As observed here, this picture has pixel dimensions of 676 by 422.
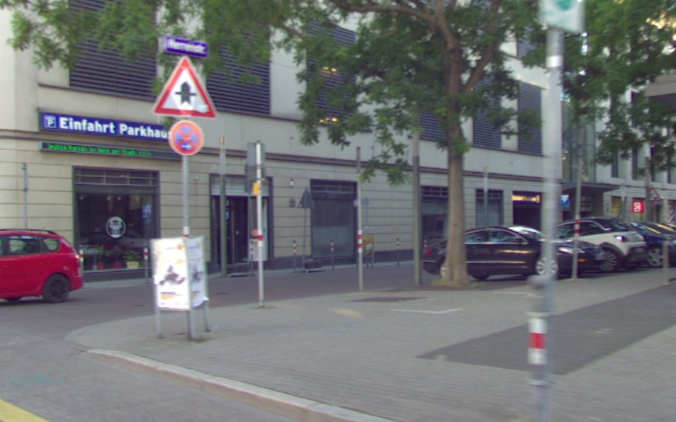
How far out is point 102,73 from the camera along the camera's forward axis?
24329 millimetres

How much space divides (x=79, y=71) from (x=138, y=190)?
4.00 m

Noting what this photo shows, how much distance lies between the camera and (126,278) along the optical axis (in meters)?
19.8

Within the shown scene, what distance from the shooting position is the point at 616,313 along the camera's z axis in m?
7.95

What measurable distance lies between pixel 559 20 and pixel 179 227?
2017cm

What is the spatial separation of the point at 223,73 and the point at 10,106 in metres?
7.68

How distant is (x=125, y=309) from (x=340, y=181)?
19.3 m

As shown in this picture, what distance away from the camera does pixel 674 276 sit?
1175 cm

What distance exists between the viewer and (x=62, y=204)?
2065 centimetres

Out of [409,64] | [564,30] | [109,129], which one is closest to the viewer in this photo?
[564,30]

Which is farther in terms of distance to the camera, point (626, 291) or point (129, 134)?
point (129, 134)

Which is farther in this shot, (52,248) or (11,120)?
(11,120)

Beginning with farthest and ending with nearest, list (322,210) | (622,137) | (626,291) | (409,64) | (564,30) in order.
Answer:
(322,210) → (622,137) → (409,64) → (626,291) → (564,30)

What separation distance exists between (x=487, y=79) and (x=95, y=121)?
11569 mm

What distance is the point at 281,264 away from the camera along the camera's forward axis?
1008 inches

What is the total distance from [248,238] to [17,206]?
905 cm

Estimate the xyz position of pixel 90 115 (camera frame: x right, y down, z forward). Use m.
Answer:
(-7.37, -2.78, 21.14)

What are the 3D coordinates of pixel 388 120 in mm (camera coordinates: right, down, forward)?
(1039, -1801, 14504)

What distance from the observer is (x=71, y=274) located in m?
15.2

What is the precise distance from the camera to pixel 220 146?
2285 centimetres

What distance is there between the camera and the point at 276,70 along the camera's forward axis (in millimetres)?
27194

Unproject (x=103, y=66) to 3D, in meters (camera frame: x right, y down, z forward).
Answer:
(-7.14, -4.28, 21.68)

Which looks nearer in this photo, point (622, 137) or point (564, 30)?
point (564, 30)
